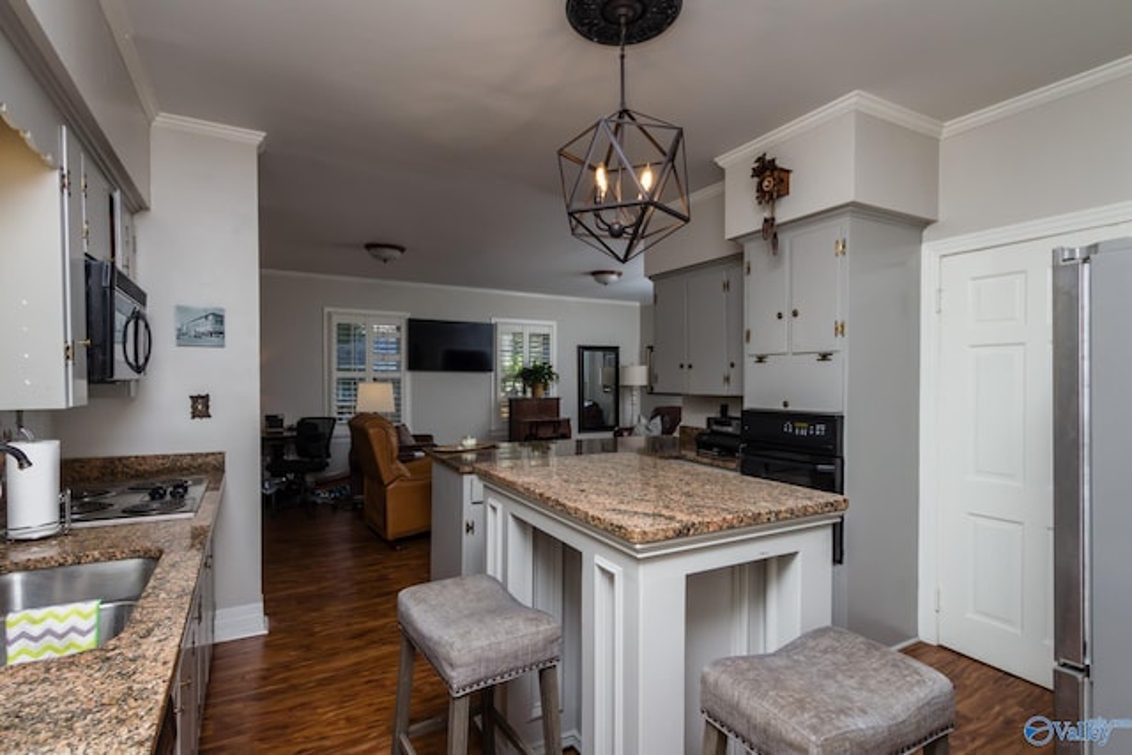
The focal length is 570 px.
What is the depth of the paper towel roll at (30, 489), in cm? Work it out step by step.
Edge pixels: (32, 441), (33, 539)
True span ≈ 27.3 cm
Apparent span = sqrt((33 - 32)^2 + (539 - 441)^2) = 98 px
Distance = focal length * true span / apparent span = 570 * 27.3 / 98 = 158.8 cm
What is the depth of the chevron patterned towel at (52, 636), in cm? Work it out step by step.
Edge pixels: (5, 639), (99, 624)
True span ≈ 20.7 cm
Apparent span = sqrt((99 - 5)^2 + (639 - 624)^2) = 95 px
Distance = focal length * true span / apparent span = 570 * 20.7 / 95 = 124.2 cm
